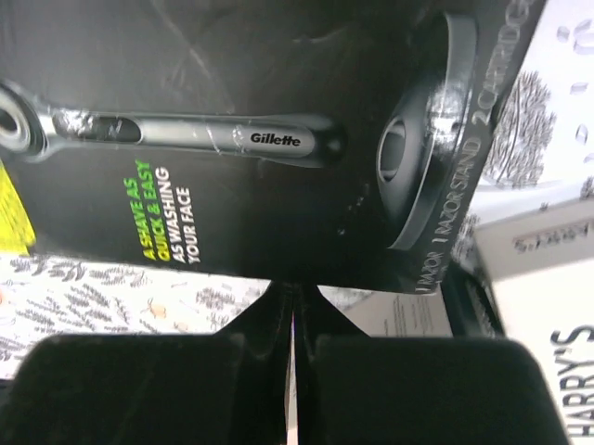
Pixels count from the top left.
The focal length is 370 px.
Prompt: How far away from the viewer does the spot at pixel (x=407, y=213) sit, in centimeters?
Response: roughly 9.8 cm

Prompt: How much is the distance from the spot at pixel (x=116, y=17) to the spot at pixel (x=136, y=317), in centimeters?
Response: roughly 19.6 cm

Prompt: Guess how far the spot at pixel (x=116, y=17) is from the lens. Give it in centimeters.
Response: roughly 7.8 cm

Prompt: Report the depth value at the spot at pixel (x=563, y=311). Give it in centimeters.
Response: roughly 14.0 cm

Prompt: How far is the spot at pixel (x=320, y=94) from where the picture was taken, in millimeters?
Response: roughly 83 mm

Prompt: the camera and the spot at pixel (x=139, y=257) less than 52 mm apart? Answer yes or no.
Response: no

